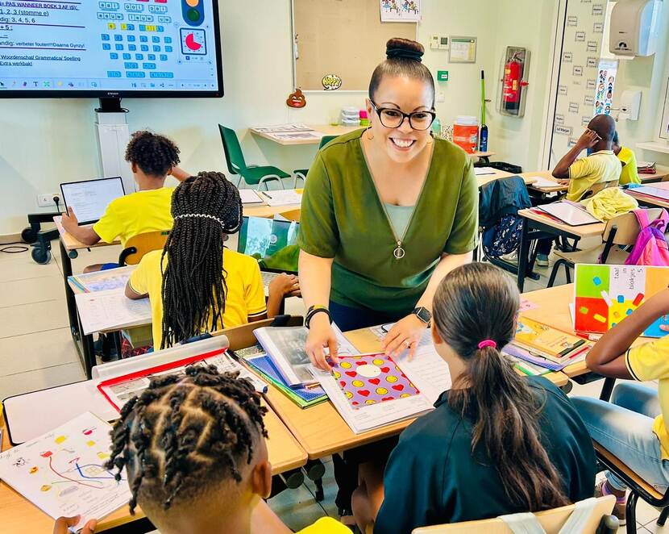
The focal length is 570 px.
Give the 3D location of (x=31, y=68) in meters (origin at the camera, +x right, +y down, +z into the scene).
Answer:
(-2.35, -1.53, 4.43)

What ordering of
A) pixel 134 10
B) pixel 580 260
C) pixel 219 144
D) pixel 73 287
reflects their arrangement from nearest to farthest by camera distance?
pixel 73 287, pixel 580 260, pixel 134 10, pixel 219 144

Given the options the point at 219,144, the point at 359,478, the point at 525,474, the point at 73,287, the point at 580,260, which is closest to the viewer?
the point at 525,474

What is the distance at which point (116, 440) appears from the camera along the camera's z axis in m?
0.86

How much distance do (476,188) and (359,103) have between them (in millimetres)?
4590

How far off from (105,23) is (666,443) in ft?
15.6

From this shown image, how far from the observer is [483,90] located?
6605 millimetres

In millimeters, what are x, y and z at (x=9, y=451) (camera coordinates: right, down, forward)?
(-720, 408, 1263)

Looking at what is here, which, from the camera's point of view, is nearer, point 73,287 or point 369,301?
point 369,301

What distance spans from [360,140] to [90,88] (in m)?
3.76

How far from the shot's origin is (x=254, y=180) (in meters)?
5.12

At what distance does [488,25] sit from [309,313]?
5923 mm

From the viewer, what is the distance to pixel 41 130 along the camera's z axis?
190 inches

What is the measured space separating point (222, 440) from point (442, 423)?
1.48 feet

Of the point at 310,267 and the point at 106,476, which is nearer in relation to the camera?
the point at 106,476

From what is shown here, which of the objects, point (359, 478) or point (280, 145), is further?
point (280, 145)

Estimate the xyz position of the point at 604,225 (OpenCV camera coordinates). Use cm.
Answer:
(161, -25, 340)

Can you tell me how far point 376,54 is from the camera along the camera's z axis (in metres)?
6.00

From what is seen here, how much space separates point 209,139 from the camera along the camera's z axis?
5.49 m

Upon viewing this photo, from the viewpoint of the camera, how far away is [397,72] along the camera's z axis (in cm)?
148

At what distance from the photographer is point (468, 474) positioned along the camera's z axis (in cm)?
105

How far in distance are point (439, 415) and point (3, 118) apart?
16.0 feet

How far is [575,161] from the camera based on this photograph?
13.2 feet
